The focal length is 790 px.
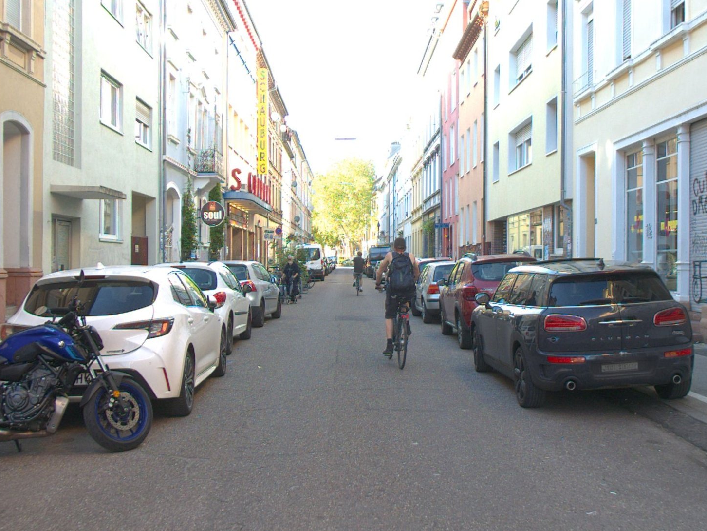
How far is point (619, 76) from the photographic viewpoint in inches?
668

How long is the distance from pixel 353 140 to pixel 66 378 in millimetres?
43919

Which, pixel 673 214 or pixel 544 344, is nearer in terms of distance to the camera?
pixel 544 344

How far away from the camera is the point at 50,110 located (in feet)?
52.7

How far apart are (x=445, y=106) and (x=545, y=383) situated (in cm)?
3993

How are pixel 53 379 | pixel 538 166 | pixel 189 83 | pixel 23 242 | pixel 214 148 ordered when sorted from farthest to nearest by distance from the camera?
1. pixel 214 148
2. pixel 189 83
3. pixel 538 166
4. pixel 23 242
5. pixel 53 379

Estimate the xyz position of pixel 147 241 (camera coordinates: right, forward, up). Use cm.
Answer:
(-646, 2485, 71)

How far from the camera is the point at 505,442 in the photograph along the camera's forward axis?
6.65 m

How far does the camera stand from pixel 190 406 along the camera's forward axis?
25.0ft

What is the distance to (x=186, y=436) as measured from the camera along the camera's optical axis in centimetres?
698

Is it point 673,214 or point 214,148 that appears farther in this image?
point 214,148

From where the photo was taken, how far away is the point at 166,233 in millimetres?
25940

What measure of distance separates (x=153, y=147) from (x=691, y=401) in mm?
19792

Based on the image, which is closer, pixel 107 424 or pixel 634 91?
pixel 107 424

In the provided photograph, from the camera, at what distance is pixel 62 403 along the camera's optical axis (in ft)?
20.3

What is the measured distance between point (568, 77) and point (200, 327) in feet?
48.8

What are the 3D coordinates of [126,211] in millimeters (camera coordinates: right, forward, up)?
(-6177, 21551, 1400)

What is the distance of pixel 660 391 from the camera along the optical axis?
8706 mm

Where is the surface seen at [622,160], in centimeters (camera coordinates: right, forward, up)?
(591, 1711, 220)

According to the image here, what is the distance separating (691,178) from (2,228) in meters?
12.1

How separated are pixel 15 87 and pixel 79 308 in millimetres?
9533

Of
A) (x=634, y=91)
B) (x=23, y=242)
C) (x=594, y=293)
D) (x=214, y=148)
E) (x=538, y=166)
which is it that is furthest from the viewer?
(x=214, y=148)

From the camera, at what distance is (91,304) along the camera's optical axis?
21.0 feet
